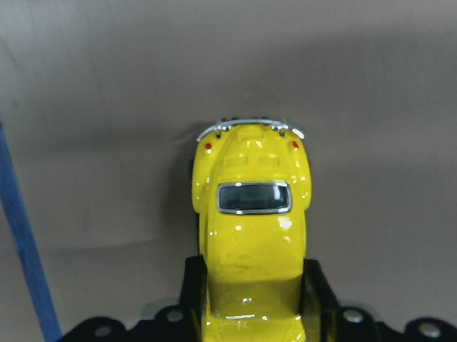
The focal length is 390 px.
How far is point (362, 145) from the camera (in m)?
0.157
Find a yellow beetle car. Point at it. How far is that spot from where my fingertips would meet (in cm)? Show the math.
Where the fingertips would meet: pixel (250, 281), depth ≈ 16.0 cm
Yellow beetle car: pixel (250, 171), depth ≈ 14.3 cm
Forward = object depth - fingertip depth = 14.3 - 16.0 = -1.7 cm
Right of the fingertips ≈ -0.1 cm
Down from the fingertips ≈ -4.7 cm
Total distance = √(forward² + right² + down²) = √((-1.7)² + (-0.1)² + (-4.7)²) = 5.0 cm
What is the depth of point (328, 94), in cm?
15.2
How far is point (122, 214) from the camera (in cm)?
17.2
